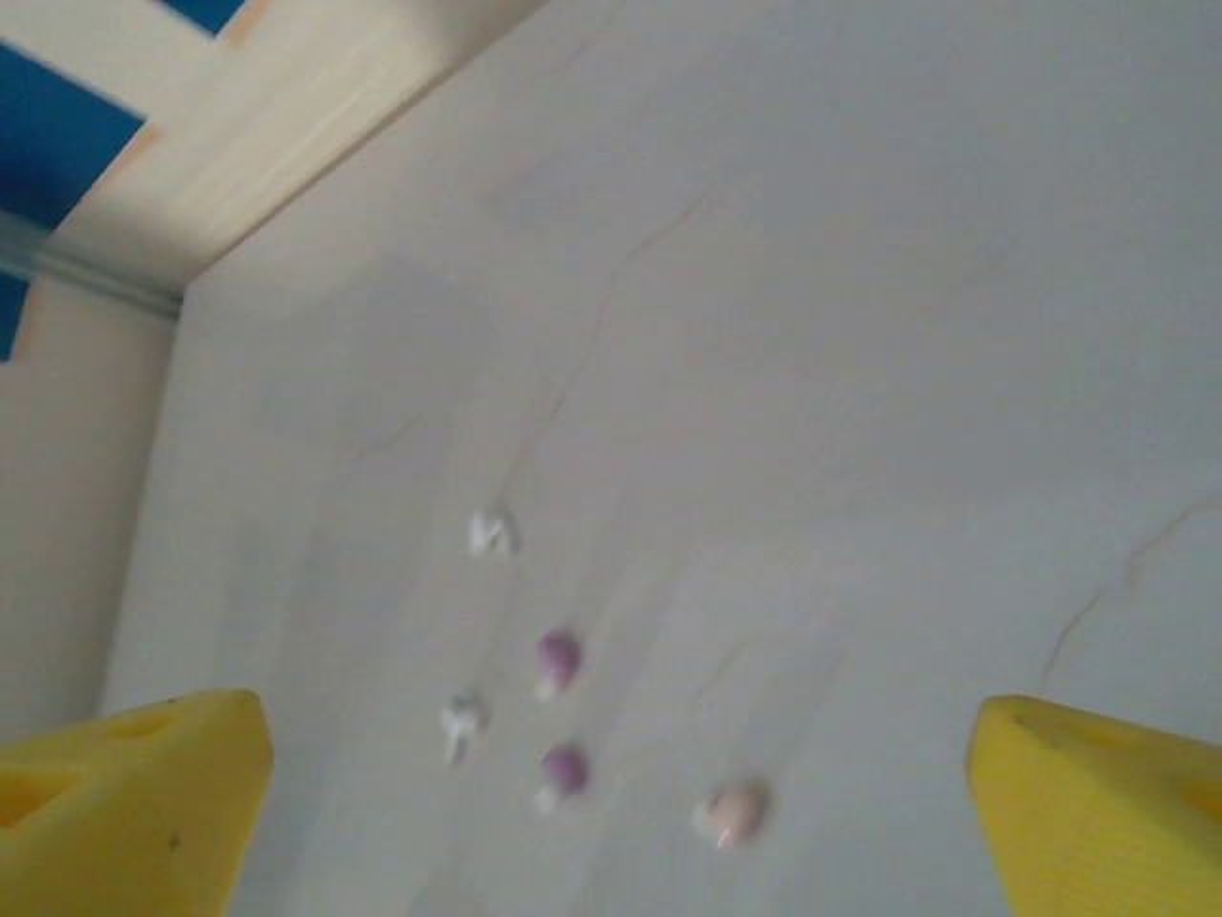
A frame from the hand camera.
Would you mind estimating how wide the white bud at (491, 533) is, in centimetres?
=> 2.7 centimetres
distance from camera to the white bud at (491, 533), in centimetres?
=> 40.0 centimetres
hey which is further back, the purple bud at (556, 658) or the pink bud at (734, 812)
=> The purple bud
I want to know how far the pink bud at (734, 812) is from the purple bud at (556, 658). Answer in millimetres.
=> 111 millimetres
